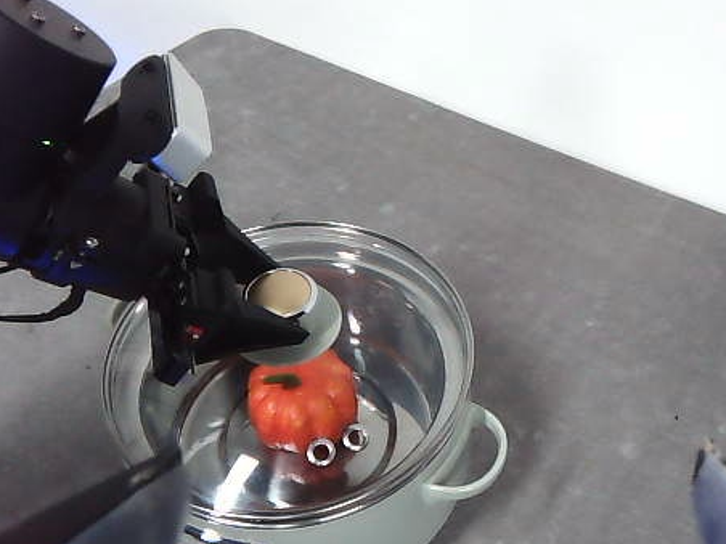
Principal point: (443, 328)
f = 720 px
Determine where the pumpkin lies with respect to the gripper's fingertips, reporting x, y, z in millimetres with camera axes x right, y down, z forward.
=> [-98, 26, 374]
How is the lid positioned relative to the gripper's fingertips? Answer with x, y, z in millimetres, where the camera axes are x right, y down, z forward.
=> [-31, -15, 434]
